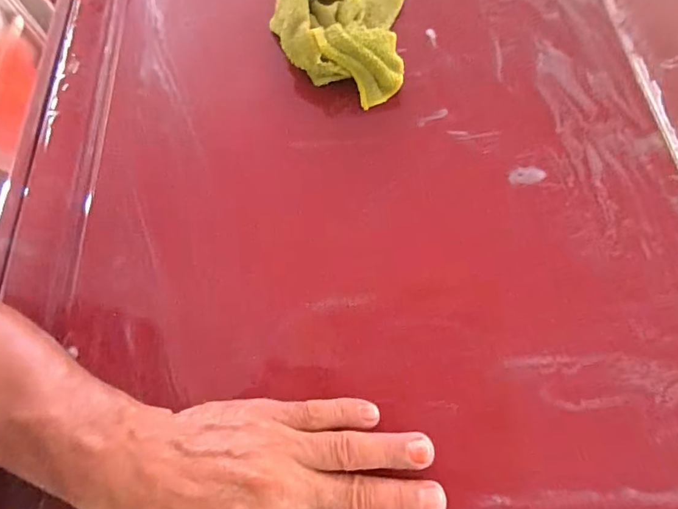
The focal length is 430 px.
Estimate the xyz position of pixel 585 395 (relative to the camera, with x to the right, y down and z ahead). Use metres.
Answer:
(0.151, 0.085, 0.277)

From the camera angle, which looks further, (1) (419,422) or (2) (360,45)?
(2) (360,45)

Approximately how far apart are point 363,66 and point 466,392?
249 mm

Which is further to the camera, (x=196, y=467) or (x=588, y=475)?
(x=588, y=475)

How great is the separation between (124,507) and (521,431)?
8.84 inches

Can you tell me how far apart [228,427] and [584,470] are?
0.680 feet

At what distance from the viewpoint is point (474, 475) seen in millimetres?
267

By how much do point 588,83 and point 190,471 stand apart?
0.392 meters

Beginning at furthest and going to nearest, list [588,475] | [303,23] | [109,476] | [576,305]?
1. [303,23]
2. [576,305]
3. [588,475]
4. [109,476]

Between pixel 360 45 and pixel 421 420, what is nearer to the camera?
pixel 421 420

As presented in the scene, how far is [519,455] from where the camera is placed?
0.270 meters

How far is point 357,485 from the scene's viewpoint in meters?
0.255

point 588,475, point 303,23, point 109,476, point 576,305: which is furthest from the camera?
point 303,23

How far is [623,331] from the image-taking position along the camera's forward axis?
0.939 feet

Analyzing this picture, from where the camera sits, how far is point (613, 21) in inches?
14.45

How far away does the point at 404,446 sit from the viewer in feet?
0.865

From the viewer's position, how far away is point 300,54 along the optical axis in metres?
0.336

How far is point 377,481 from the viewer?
0.259m

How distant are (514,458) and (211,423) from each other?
17.9cm

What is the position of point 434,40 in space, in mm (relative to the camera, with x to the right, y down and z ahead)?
(84, -189, 367)

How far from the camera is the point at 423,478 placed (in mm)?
267

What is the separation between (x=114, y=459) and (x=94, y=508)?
2.6cm

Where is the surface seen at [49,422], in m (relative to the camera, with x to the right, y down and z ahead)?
(-0.161, 0.091, 0.249)
